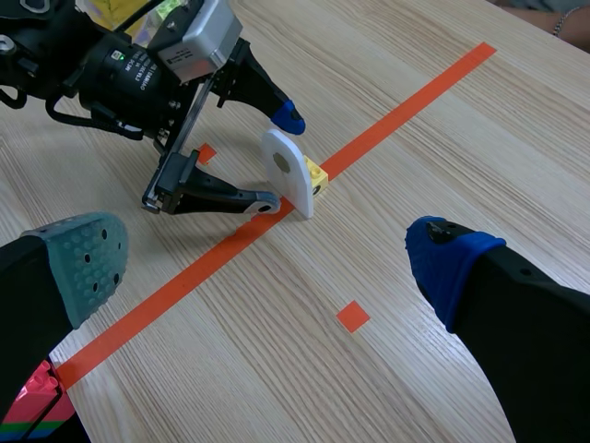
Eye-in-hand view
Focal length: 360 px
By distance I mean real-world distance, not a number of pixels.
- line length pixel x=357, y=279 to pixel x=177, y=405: 171 mm.
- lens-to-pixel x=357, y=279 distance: 304 mm.
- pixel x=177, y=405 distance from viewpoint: 271 mm.
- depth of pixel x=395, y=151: 357 mm.
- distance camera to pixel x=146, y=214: 345 mm.
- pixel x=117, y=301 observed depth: 309 mm.
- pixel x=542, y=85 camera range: 381 mm.
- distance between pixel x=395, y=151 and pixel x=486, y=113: 109 mm.
